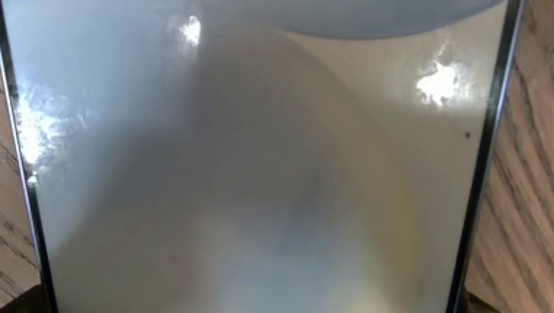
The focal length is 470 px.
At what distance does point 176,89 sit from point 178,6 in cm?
1.1

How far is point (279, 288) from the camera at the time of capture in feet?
0.260

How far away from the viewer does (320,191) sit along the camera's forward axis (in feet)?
0.238

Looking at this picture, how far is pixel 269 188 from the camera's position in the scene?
72 mm

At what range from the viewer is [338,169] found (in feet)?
0.234

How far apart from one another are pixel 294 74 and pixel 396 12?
1.6cm

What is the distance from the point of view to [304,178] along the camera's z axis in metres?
0.072

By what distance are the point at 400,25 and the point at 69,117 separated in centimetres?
4.9

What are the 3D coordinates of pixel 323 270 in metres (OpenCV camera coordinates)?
(0.007, 0.018, 0.078)

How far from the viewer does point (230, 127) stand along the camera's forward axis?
0.069 metres

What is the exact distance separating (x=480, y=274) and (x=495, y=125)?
0.130 feet

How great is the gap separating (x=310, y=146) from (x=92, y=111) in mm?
32

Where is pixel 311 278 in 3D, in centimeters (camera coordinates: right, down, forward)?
(0.6, 2.0, 7.8)

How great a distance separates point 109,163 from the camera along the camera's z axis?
0.232ft

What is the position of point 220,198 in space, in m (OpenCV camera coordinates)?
(-0.009, 0.006, 0.073)

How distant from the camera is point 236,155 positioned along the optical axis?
0.070 metres

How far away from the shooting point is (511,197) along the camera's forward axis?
90 millimetres
